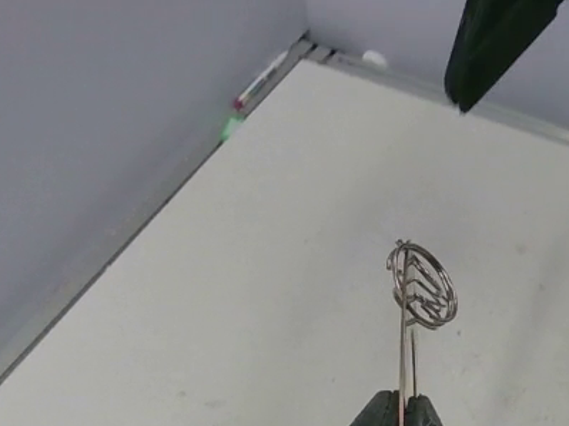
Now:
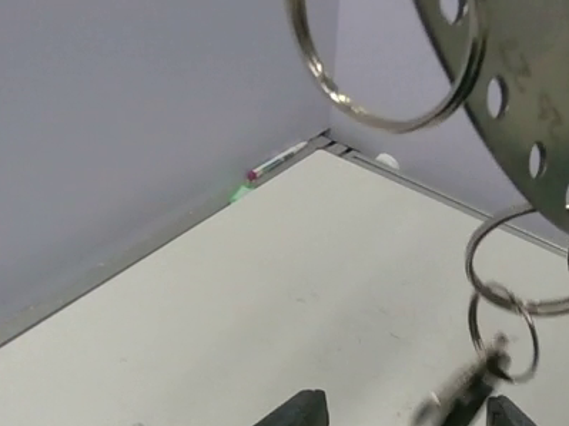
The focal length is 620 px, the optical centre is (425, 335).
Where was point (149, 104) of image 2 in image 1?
[117, 65]
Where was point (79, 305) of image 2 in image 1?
[102, 281]
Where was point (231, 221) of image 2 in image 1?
[227, 163]
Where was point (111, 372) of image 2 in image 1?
[147, 345]
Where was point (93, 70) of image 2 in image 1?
[53, 49]
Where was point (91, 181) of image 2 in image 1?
[83, 158]
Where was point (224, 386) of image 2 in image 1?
[251, 343]
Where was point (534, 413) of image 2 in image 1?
[546, 326]
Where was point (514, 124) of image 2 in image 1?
moved
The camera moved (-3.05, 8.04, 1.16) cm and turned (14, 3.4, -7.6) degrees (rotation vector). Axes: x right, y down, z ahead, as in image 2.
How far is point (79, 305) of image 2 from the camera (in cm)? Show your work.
In image 1: (102, 281)
Lens distortion: small
With the camera's turn undone = (102, 281) rotated by (-14, -3.4, 7.6) degrees = (54, 387)
Parallax in y = 387 - 305 = 82 px
Pixels from centre = 387 - 335 = 52 px
Depth = (focal length × move down - pixels from centre × move ahead) / parallax = (620 × 8.04 - 52 × 1.16) / 82 = (4984.8 - 60.32) / 82 = 4924.48 / 82 = 60.1 cm
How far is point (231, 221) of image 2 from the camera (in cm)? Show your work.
In image 1: (227, 163)
Lens distortion: small
With the camera's turn undone = (227, 163) rotated by (-14, -3.4, 7.6) degrees = (209, 290)
Parallax in y = 290 - 221 = 69 px
Pixels from centre = 290 - 335 = -45 px
Depth = (focal length × move down - pixels from centre × move ahead) / parallax = (620 × 8.04 - (-45) × 1.16) / 69 = (4984.8 - (-52.2)) / 69 = 5037 / 69 = 73.0 cm
